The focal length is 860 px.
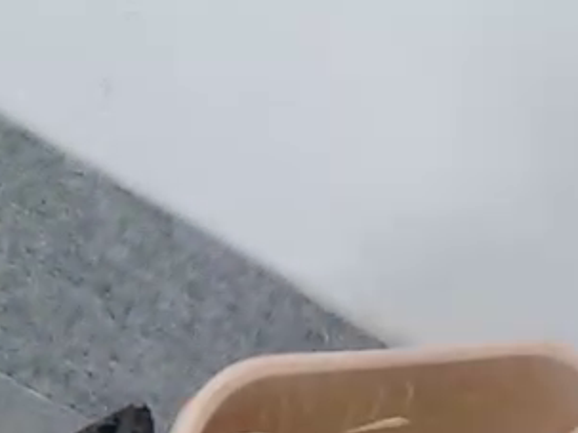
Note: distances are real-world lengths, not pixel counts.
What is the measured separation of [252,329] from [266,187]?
55 mm

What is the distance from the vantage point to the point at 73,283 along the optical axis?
1.030 ft

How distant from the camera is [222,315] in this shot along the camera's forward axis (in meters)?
0.33

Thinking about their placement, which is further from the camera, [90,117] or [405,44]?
[90,117]

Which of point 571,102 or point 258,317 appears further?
point 258,317

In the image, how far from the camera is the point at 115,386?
0.30 metres

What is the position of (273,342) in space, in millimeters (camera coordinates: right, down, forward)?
(-6, 48, 332)

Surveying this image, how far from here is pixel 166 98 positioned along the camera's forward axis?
312mm

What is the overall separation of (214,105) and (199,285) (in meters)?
0.07

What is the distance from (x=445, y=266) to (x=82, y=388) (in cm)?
13.8

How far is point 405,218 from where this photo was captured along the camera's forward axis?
1.034ft

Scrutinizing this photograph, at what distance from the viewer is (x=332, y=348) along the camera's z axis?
34.1 centimetres

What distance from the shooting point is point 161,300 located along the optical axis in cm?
32.4

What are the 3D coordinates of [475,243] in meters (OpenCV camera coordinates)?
(0.065, 0.010, 0.313)

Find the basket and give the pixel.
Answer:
[361, 424]

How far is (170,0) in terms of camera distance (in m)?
0.28

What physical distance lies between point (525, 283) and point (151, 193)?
0.14 metres
